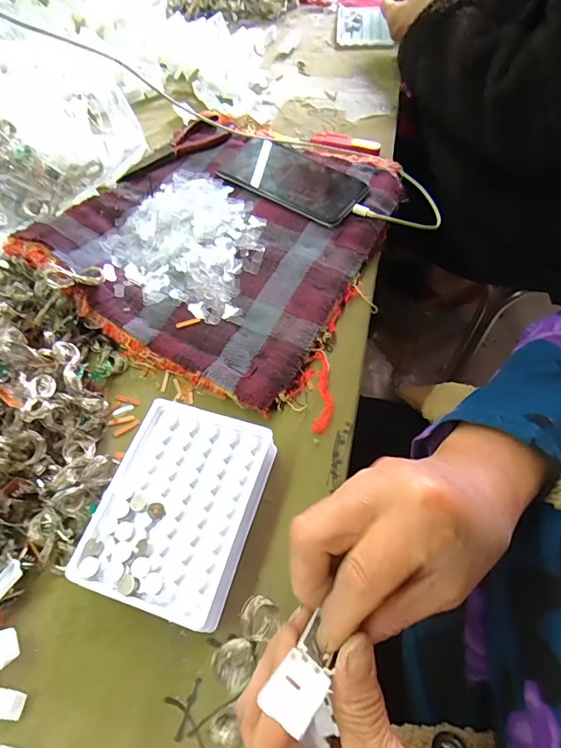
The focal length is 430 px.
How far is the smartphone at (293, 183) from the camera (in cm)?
48.2
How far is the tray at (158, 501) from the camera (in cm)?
29.9
